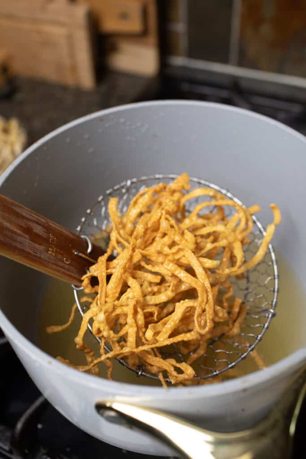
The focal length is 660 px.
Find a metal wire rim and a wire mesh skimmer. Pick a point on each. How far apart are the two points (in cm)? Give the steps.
Metal wire rim: pixel (257, 223), depth ≈ 46.7 cm
Wire mesh skimmer: pixel (243, 287), depth ≈ 49.4 cm
Gap in the image plane ≈ 4.8 cm
Depth gap = 49.4 − 46.7 = 2.7 cm
Total distance = √(gap in the image plane² + depth gap²) = √(4.8² + 2.7²) = 5.5 cm
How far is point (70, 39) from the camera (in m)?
0.619
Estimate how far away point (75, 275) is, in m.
0.417
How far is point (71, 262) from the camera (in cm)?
41.0
